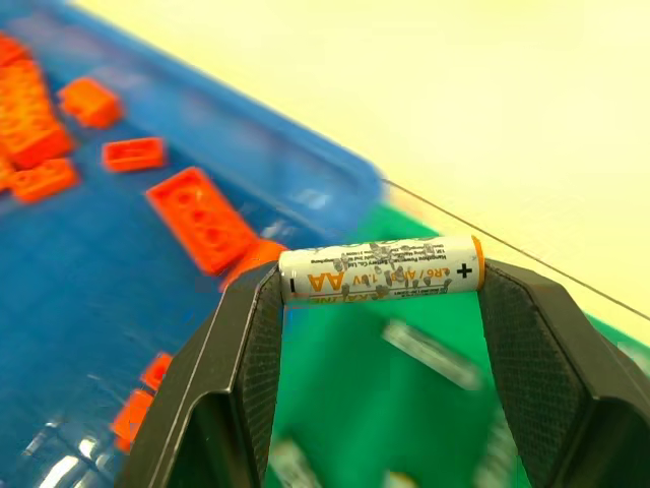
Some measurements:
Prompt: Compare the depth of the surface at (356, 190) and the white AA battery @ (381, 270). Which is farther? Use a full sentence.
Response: Given the surface at (356, 190) and the white AA battery @ (381, 270), the farther one from the lens is the surface at (356, 190).

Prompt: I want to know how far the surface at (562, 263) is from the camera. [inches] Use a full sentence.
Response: In camera coordinates, the surface at (562, 263) has a depth of 9 in.

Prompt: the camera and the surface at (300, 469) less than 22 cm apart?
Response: yes

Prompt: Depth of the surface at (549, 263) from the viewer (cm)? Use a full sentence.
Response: Along the camera's viewing axis, the surface at (549, 263) is 22 cm out.

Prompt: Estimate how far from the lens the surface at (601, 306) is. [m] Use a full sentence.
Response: The camera sees the surface at (601, 306) at a depth of 0.21 m.

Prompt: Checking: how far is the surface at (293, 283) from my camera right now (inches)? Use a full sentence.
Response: In camera coordinates, the surface at (293, 283) has a depth of 4 in.

